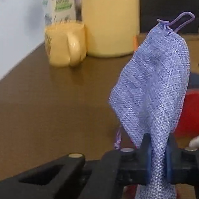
how far away is point (162, 150) from the camera in this shot
A. 29 mm B. 14 mm C. 59 mm D. 123 mm
D.
how far away is the purple cloth pouch at (156, 90) from the camera in this shot
A. 47 mm B. 82 mm C. 141 mm
C.
how far away is point (98, 168) from the camera in this shot
A. 27 mm B. 88 mm C. 15 mm D. 49 mm
B.
how far away is point (135, 161) from the camera in this shot
A. 102 mm B. 65 mm
A.
